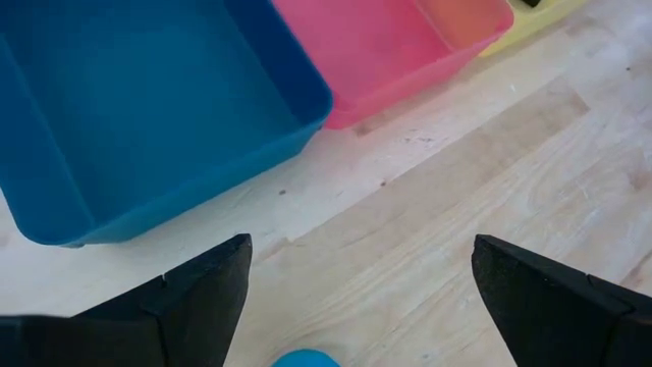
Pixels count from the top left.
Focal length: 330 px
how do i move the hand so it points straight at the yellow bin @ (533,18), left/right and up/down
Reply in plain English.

Lining up the fingers on the yellow bin @ (533,18) means moving them 0.208 m to the right and 0.106 m up.

